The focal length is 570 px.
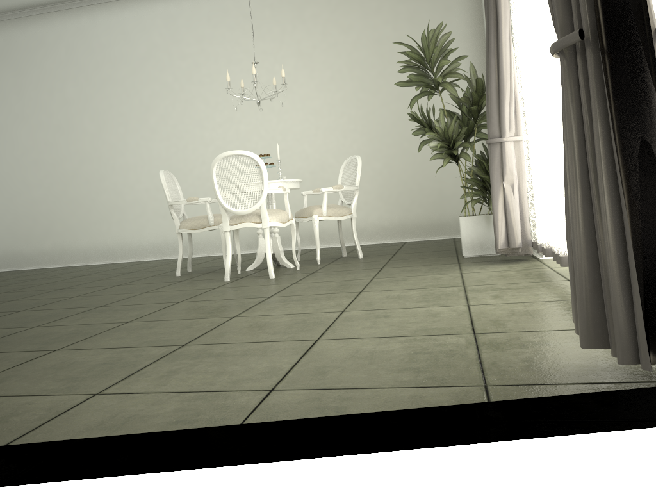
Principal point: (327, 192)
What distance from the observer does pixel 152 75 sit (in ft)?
27.3

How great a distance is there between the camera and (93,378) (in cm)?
200

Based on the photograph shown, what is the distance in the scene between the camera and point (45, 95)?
8.68m

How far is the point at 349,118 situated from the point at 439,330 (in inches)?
224

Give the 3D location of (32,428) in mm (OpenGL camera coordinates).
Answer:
(-800, -640, -1534)

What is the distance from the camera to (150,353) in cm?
231

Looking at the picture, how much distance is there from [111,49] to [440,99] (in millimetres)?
4906

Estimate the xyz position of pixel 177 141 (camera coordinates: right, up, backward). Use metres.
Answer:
(-2.19, 0.75, -8.23)

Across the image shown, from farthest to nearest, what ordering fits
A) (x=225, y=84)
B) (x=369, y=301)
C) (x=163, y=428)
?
(x=225, y=84) > (x=369, y=301) > (x=163, y=428)

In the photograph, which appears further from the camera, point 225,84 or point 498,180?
point 225,84

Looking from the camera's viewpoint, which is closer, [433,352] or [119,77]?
[433,352]

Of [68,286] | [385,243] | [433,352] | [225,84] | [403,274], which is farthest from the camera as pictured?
[225,84]

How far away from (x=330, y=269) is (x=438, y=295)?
6.23ft

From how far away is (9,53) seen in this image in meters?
8.82

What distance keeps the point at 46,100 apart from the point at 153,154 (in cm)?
199

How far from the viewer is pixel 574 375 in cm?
158

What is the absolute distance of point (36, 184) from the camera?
8699mm

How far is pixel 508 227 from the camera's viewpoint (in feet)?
13.8

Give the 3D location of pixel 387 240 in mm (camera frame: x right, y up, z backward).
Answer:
(804, -644, -7590)

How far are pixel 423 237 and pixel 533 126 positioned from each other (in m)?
4.02

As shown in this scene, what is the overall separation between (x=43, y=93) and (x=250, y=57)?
3.37 m

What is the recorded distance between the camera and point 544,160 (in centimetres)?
337
